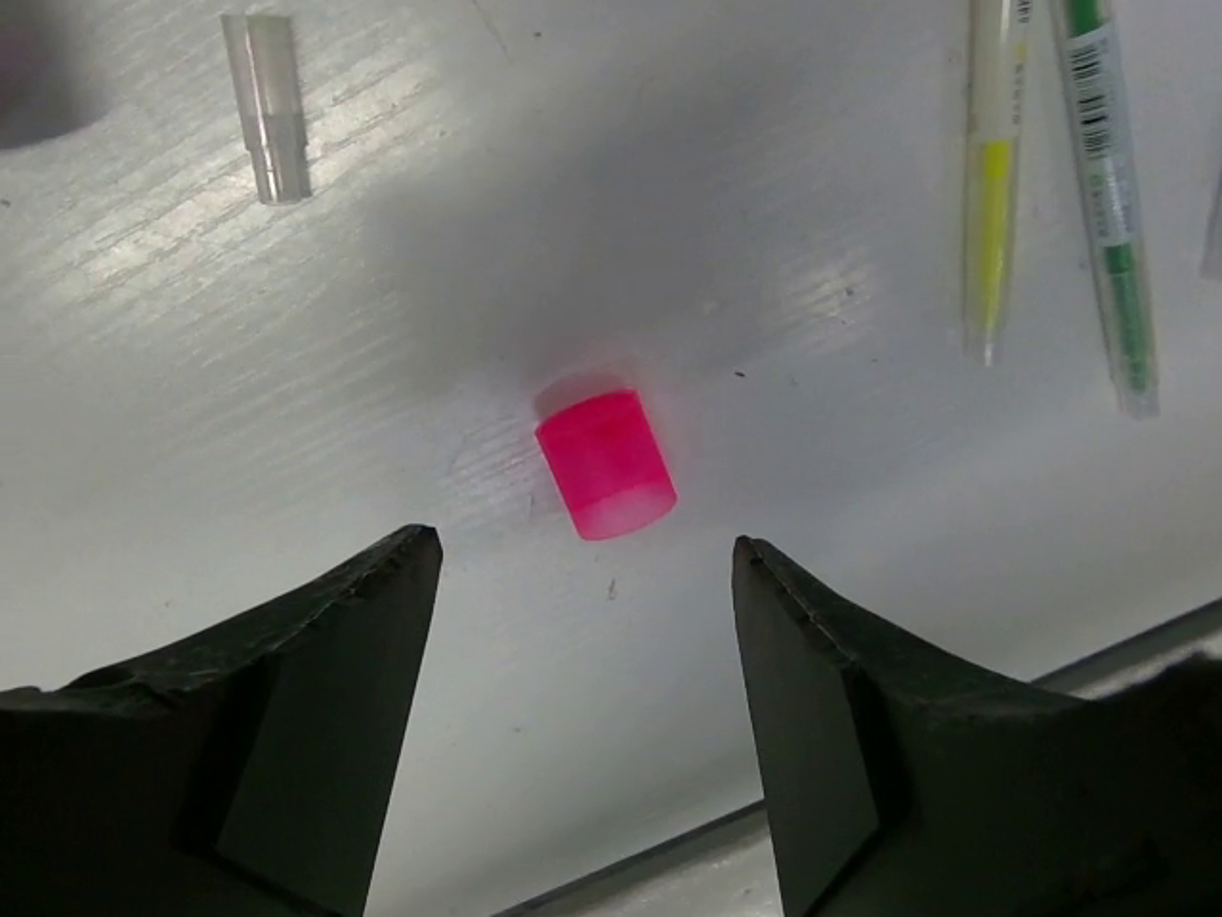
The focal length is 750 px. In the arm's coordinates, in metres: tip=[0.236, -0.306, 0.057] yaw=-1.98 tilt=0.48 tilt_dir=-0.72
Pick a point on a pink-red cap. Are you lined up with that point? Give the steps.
Pink-red cap: pixel (600, 447)
Going straight down, the gripper lands at: (566, 485)
Error right in the picture ≈ 0.008 m
Error up in the picture ≈ 0.009 m
Picture right, in the arm's axes = (cos(yaw), sin(yaw)) = (cos(-1.98), sin(-1.98)) = (-0.398, -0.917)
Picture up, in the arm's axes = (-sin(yaw), cos(yaw)) = (0.917, -0.398)
Move = error right × picture right + error up × picture up = 0.008 × (-0.398, -0.917) + 0.009 × (0.917, -0.398) = (0.005, -0.011) m
Goal = tip + move = (0.236, -0.306) + (0.005, -0.011) = (0.241, -0.317) m
Length of the move = √(0.005² + (-0.011)²) = 0.012 m
Lined up (within 0.02 m)? 0.012 < 0.02, so yes
